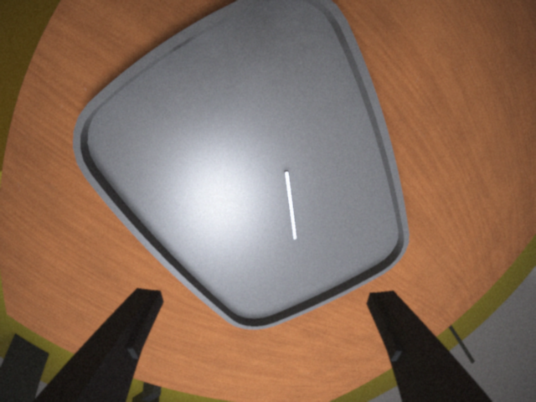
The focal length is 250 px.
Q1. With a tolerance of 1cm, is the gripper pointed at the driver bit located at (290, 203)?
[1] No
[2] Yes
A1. 1

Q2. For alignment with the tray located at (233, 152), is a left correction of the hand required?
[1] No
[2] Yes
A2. 2

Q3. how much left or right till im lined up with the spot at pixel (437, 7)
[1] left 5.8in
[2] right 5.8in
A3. 2

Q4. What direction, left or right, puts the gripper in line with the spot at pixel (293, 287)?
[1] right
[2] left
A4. 1

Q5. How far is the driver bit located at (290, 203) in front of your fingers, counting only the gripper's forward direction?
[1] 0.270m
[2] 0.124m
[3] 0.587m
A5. 2

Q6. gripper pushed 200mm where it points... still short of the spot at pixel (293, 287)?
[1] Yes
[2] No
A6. 2

